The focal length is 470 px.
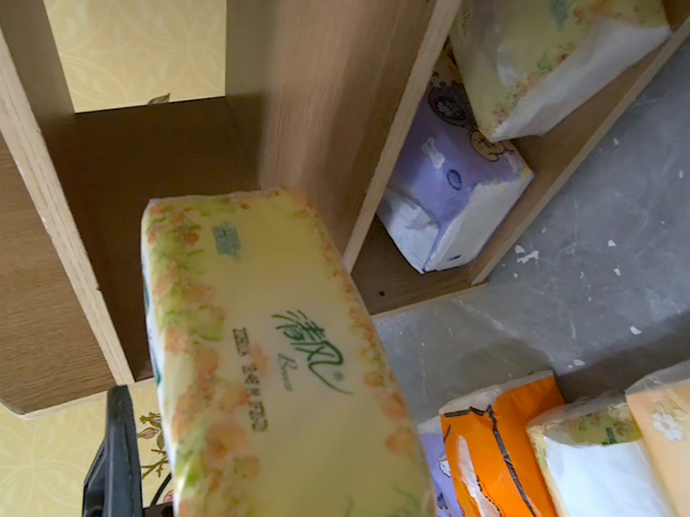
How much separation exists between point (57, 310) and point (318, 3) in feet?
0.844

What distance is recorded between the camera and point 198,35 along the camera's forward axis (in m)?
0.691

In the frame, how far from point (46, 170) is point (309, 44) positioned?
180 mm

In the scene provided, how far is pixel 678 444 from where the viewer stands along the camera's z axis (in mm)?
256

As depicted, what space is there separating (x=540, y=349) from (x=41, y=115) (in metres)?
0.376

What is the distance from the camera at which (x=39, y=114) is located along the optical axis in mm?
163

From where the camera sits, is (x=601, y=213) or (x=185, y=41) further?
(x=185, y=41)

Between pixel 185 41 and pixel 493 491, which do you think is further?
pixel 185 41

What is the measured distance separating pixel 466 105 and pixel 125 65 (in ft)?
1.742

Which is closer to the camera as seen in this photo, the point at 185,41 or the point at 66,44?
the point at 66,44

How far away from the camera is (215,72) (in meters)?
0.756

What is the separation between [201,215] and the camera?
11.3 centimetres

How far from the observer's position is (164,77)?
2.379ft

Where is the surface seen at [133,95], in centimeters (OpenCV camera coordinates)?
(-32.6, -22.9, 73.2)

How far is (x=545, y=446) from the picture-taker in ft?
1.082

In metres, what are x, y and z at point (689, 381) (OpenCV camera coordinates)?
(0.176, 0.061, 0.258)

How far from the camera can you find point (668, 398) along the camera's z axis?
10.31 inches
